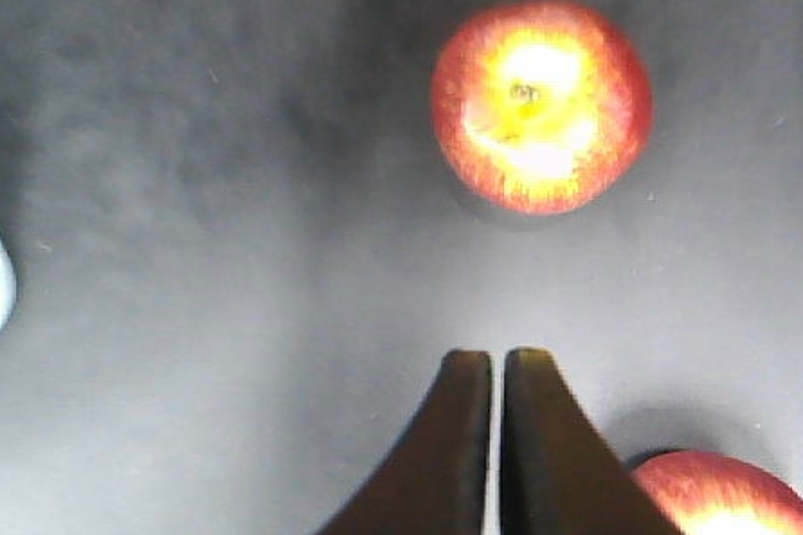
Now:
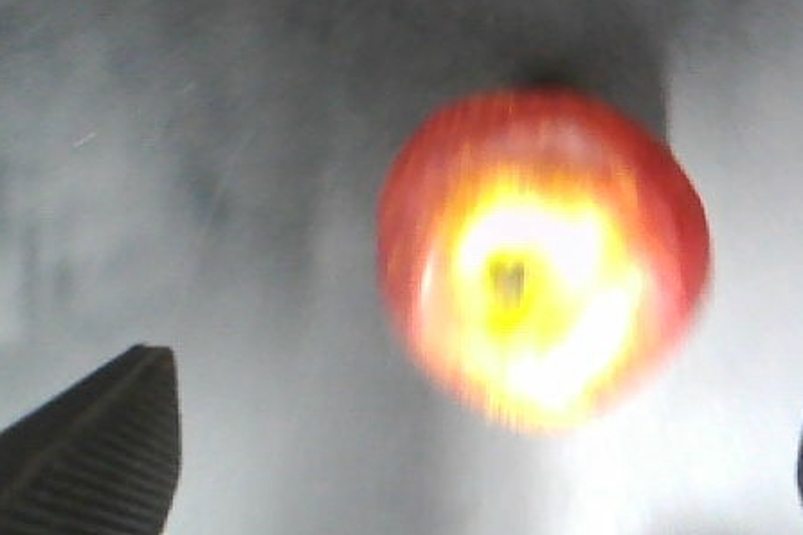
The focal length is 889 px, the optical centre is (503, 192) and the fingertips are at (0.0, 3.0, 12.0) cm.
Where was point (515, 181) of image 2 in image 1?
[529, 34]
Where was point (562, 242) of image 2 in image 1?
[560, 70]
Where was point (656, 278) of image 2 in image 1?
[619, 100]
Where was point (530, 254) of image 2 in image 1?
[538, 84]
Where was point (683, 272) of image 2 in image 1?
[635, 104]
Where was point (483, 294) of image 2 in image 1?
[506, 106]
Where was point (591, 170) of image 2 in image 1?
[576, 29]
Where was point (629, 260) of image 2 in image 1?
[602, 83]
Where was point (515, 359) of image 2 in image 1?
[527, 147]
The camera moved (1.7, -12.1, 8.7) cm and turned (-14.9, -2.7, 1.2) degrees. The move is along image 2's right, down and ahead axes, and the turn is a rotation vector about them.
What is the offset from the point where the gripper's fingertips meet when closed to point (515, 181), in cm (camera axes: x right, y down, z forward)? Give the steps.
Match in image 1: (529, 34)
Lens distortion: small
Corrected for the turn = (529, 34) rotated by (14.9, 2.7, -1.2) degrees = (569, -224)
Parallax in y = -224 - 181 = -405 px
Pixels from centre = -224 - 192 = -416 px
Depth = (focal length * move down - pixels from centre * move ahead) / parallax = (889 * (-12.1) - (-416) * 8.7) / (-405) = (-10756.9 - (-3619.2)) / (-405) = -7137.7 / (-405) = 17.6 cm
Right of the camera = (x - centre x) * depth / focal length = (515 - 503) * 17.6 / 889 = 0.2 cm
Down from the camera = (y - centre y) * depth / focal length = (181 - 192) * 17.6 / 889 = -0.2 cm
Offset = (right, down, depth) - fingertips = (0.2, -0.2, 17.6) - (0.0, 3.0, 12.0) = (0.2, -3.2, 5.6) cm
Would closing now pinch that exact spot? no
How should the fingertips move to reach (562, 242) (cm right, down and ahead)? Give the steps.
Match in image 1: (560, 70)
Lens distortion: small
Corrected for the turn = (560, 70) rotated by (14.9, 2.7, -1.2) degrees = (603, -183)
Parallax in y = -183 - 242 = -425 px
Pixels from centre = -183 - 192 = -375 px
Depth = (focal length * move down - pixels from centre * move ahead) / parallax = (889 * (-12.1) - (-375) * 8.7) / (-425) = (-10756.9 - (-3262.5)) / (-425) = -7494.4 / (-425) = 17.6 cm
Right of the camera = (x - centre x) * depth / focal length = (562 - 503) * 17.6 / 889 = 1.2 cm
Down from the camera = (y - centre y) * depth / focal length = (242 - 192) * 17.6 / 889 = 1.0 cm
Offset = (right, down, depth) - fingertips = (1.2, 1.0, 17.6) - (0.0, 3.0, 12.0) = (1.2, -2.0, 5.6) cm
Would closing now pinch that exact spot? no
